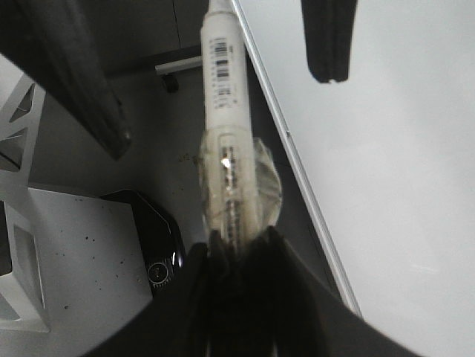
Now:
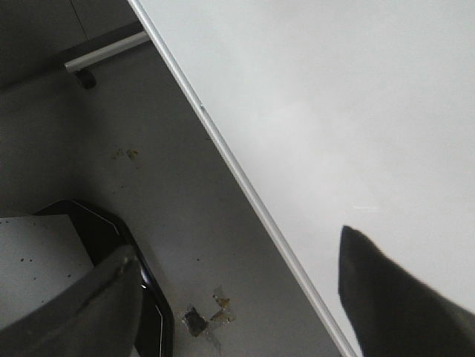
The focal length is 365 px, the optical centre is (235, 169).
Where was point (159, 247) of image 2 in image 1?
hidden
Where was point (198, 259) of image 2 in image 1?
hidden
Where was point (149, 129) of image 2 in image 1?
hidden
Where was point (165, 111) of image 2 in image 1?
hidden
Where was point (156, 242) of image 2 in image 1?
hidden
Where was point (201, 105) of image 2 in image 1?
[287, 131]
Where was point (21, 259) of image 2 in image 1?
[86, 237]
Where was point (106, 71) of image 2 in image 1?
[190, 78]
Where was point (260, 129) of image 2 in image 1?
[343, 165]
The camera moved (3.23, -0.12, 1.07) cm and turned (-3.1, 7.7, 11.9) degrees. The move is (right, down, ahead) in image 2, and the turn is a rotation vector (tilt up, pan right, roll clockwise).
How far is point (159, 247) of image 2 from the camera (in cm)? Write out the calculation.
Same point in image 1: hidden, so can't triangulate
Estimated depth ~ 107.8 cm
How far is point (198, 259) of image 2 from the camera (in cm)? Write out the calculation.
Same point in image 1: hidden, so can't triangulate
Estimated depth ~ 107.9 cm
